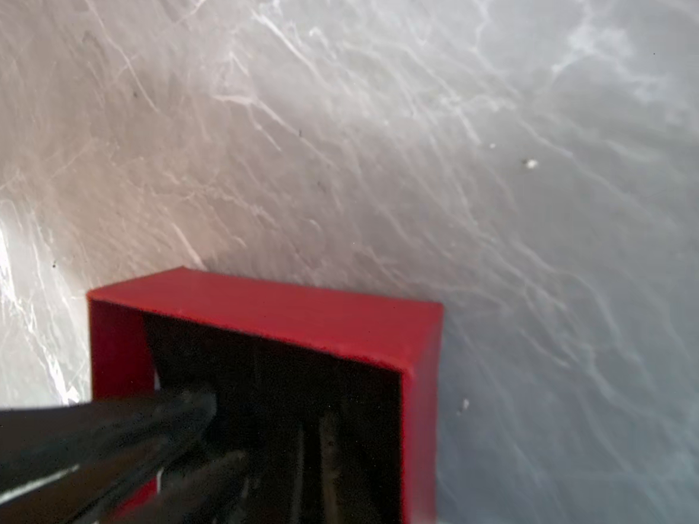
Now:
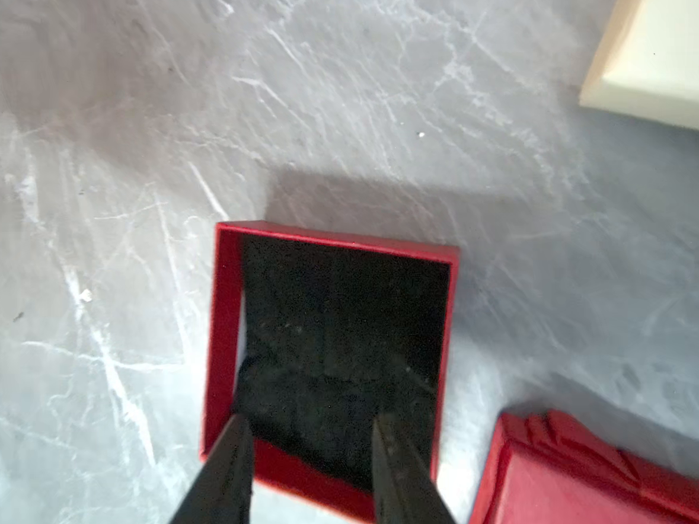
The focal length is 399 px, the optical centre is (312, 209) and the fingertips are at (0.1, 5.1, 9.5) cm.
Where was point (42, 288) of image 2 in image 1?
[28, 381]
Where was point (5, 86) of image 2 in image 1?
out of view
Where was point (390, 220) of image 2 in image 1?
[484, 312]
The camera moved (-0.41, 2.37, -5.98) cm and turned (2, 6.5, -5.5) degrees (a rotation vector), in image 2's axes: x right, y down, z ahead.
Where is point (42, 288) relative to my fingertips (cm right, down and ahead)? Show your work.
Same point in image 1: (28, 381)
Lens distortion: small
Corrected for the turn = (28, 381) rotated by (-2, -6.5, 5.5) degrees = (-70, 382)
Parallax in x = -70 − 42 = -112 px
Pixels from centre = -70 − 312 = -382 px
Depth = (focal length × move right − pixels from centre × move ahead) ÷ parallax = (399 × (-0.41) − (-382) × (-5.98)) ÷ (-112) = (-163.59 − 2284.36) ÷ (-112) = -2447.95 ÷ (-112) = 21.9 cm
Right of the camera ≈ -14.8 cm
Down from the camera ≈ 4.1 cm
Offset = (right, down, depth) − fingertips = (-14.8, 4.1, 21.9) − (0.1, 5.1, 9.5) = (-14.9, -1.0, 12.4) cm
If I closed now, would that point be between the fingertips? no
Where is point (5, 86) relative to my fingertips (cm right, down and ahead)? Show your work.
Same point in image 1: out of view, so can't triangulate
Depth by eye ≈ 23.2 cm
Right of the camera ≈ -17.9 cm
Down from the camera ≈ -6.6 cm
Offset = (right, down, depth) − fingertips = (-17.9, -6.6, 23.2) − (0.1, 5.1, 9.5) = (-18.0, -11.7, 13.7) cm
If I closed now, would that point be between the fingertips? no
